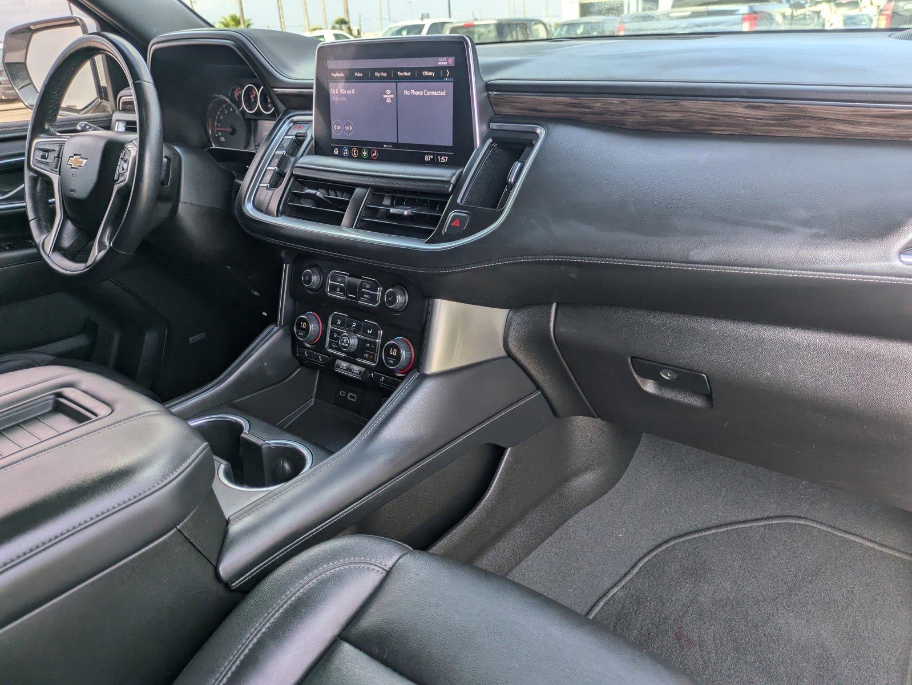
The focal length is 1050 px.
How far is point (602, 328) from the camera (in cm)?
139.9
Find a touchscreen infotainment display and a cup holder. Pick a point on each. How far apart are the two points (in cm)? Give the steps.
Touchscreen infotainment display: at (394, 101), depth ≈ 143.4 cm
Cup holder: at (251, 453), depth ≈ 151.9 cm
Difference across the image ≈ 53.4 cm
Depth difference = 151.9 - 143.4 = 8.5 cm
Total distance = √(difference across the image² + depth difference²) = √(53.4² + 8.5²) = 54.1 cm
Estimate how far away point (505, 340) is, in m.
1.489
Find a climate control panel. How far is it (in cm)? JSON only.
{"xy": [356, 322], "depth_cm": 155.1}
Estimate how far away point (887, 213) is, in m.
1.123
